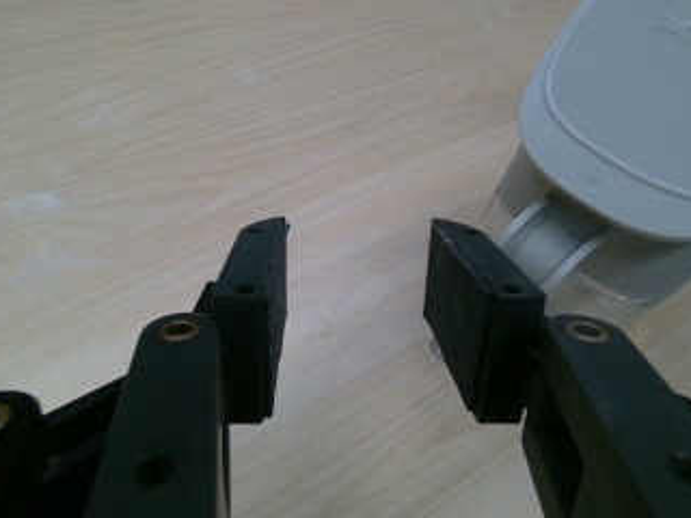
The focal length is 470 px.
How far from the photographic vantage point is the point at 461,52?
1.327 feet

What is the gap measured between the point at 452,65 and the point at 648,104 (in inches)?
10.49

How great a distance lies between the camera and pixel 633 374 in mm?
65

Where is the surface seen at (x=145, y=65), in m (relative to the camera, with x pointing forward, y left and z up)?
(0.331, 0.144, 0.139)

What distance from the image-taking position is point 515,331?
8.0 centimetres

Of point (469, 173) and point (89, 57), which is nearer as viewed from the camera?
point (469, 173)

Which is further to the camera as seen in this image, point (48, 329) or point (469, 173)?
point (469, 173)

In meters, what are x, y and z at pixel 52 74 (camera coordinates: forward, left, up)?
(0.311, 0.200, 0.126)

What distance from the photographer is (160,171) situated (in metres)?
0.267

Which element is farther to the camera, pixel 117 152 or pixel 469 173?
pixel 469 173

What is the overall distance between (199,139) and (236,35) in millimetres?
135

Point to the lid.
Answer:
[659,98]

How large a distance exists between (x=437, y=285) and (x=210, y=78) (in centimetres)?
28.7

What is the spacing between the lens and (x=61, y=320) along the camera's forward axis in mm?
202

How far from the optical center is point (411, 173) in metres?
0.296

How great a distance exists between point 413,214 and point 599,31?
0.439ft

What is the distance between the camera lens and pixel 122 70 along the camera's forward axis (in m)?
0.324

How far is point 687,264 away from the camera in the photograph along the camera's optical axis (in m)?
0.152
